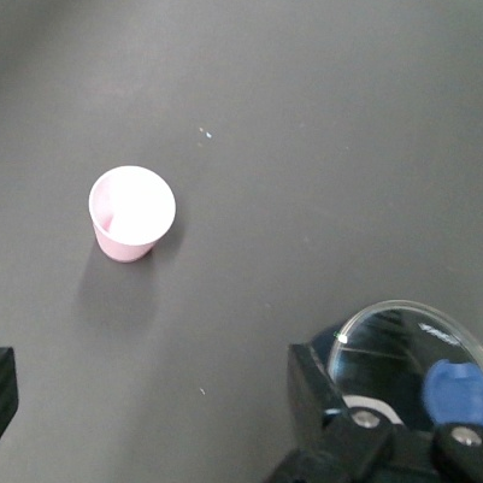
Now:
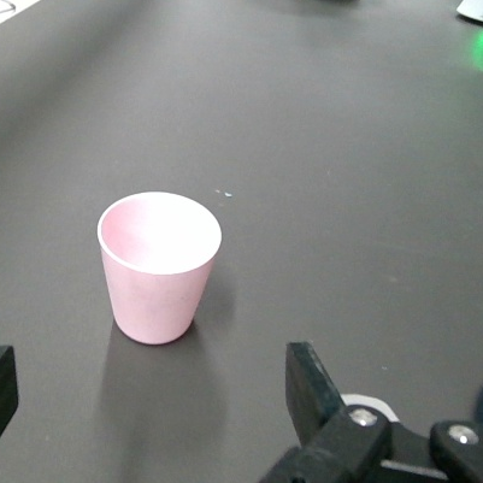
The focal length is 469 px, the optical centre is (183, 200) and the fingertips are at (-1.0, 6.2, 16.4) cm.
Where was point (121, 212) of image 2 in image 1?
[105, 186]
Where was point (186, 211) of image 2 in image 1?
[152, 188]
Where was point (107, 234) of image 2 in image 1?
[94, 204]
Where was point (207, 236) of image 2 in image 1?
[165, 212]
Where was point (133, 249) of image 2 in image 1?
[111, 220]
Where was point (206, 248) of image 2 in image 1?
[163, 220]
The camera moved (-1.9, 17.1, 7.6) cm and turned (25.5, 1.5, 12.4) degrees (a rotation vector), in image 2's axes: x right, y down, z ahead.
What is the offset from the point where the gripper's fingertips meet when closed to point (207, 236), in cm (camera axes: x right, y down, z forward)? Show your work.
Match in image 1: (165, 212)
Lens distortion: small
With the camera's turn undone = (165, 212) rotated by (-25.5, -1.5, -12.4) degrees = (178, 443)
Disparity in y = 443 - 236 = 207 px
Pixels from centre = 443 - 200 = 243 px
Depth = (focal length * move down - pixels from centre * move ahead) / disparity = (469 * 17.1 - 243 * 7.6) / 207 = (8019.9 - 1846.8) / 207 = 6173.1 / 207 = 29.8 cm
Right of the camera = (x - centre x) * depth / focal length = (207 - 183) * 29.8 / 469 = 1.5 cm
Down from the camera = (y - centre y) * depth / focal length = (236 - 200) * 29.8 / 469 = 2.3 cm
From the fingertips = (right, down, depth) - fingertips = (1.5, 2.3, 29.8) - (-1.0, 6.2, 16.4) = (2.5, -3.9, 13.4) cm
Would the fingertips close on that exact spot? no
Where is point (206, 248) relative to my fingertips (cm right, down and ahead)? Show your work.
Match in image 1: (163, 220)
Lens distortion: small
With the camera's turn undone = (163, 220) rotated by (-25.5, -1.5, -12.4) degrees = (177, 453)
Disparity in y = 453 - 248 = 205 px
Pixels from centre = 453 - 200 = 253 px
Depth = (focal length * move down - pixels from centre * move ahead) / disparity = (469 * 17.1 - 253 * 7.6) / 205 = (8019.9 - 1922.8) / 205 = 6097.1 / 205 = 29.7 cm
Right of the camera = (x - centre x) * depth / focal length = (206 - 183) * 29.7 / 469 = 1.5 cm
Down from the camera = (y - centre y) * depth / focal length = (248 - 200) * 29.7 / 469 = 3.0 cm
From the fingertips = (right, down, depth) - fingertips = (1.5, 3.0, 29.7) - (-1.0, 6.2, 16.4) = (2.5, -3.2, 13.3) cm
Would the fingertips close on that exact spot? no
